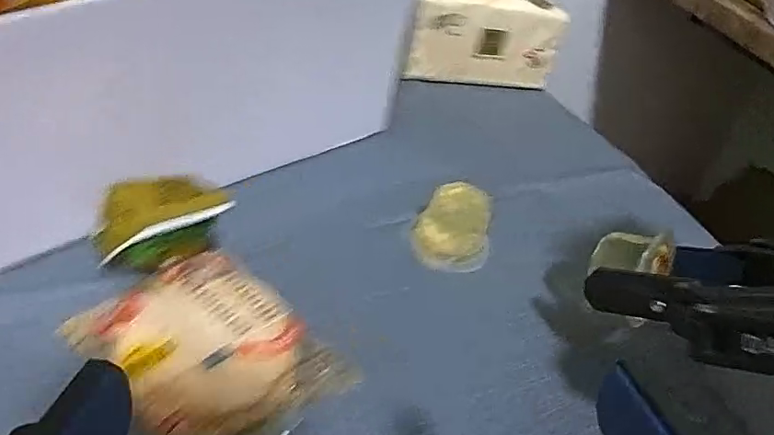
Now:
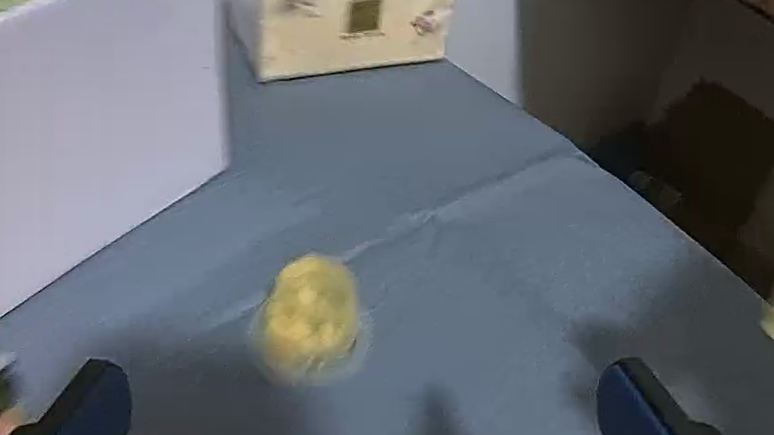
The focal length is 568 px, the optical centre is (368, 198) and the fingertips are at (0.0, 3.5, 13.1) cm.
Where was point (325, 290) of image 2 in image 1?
[468, 208]
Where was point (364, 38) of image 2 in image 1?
[489, 60]
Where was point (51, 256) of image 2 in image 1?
[252, 157]
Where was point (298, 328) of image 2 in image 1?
[443, 232]
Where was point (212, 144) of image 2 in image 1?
[378, 108]
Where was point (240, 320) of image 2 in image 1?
[396, 225]
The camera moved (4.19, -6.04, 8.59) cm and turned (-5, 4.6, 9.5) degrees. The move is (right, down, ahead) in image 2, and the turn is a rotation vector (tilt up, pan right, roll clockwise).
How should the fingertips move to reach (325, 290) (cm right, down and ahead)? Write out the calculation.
In image 1: (468, 208)
Lens distortion: small
Corrected for the turn = (468, 208) rotated by (5, -4.6, -9.5) degrees = (418, 146)
Shift in y = 146 - 290 = -144 px
Pixels from centre = 146 - 198 = -52 px
Depth = (focal length · move down - pixels from centre · move ahead) / shift = (568 · (-6.04) - (-52) · 8.59) / (-144) = (-3430.72 - (-446.68)) / (-144) = -2984.04 / (-144) = 20.7 cm
Right of the camera = (x - centre x) · depth / focal length = (325 - 368) · 20.7 / 568 = -1.6 cm
Down from the camera = (y - centre y) · depth / focal length = (290 - 198) · 20.7 / 568 = 3.4 cm
Offset = (right, down, depth) - fingertips = (-1.6, 3.4, 20.7) - (0.0, 3.5, 13.1) = (-1.6, -0.1, 7.6) cm
If I closed now, would that point be between the fingertips? no
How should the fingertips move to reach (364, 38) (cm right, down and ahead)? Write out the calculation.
In image 1: (489, 60)
Lens distortion: too large to triangulate
Depth ≈ 35.2 cm
Right of the camera ≈ -0.2 cm
Down from the camera ≈ -10.3 cm
Offset = (right, down, depth) - fingertips = (-0.2, -10.3, 35.2) - (0.0, 3.5, 13.1) = (-0.2, -13.8, 22.1) cm
If I closed now, would that point be between the fingertips? no
